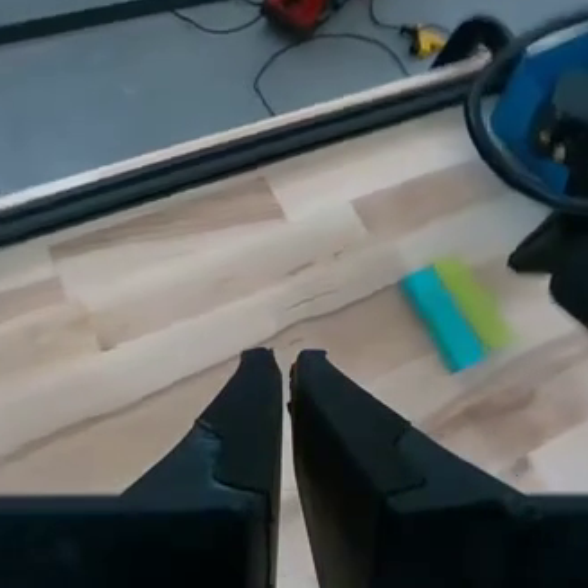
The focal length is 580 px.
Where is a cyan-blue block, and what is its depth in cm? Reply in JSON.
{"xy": [457, 342], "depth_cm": 40.4}
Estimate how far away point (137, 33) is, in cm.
164.7
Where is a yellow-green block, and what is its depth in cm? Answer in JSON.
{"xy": [477, 306], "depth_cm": 41.9}
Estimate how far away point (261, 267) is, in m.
0.427
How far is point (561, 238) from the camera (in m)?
0.331
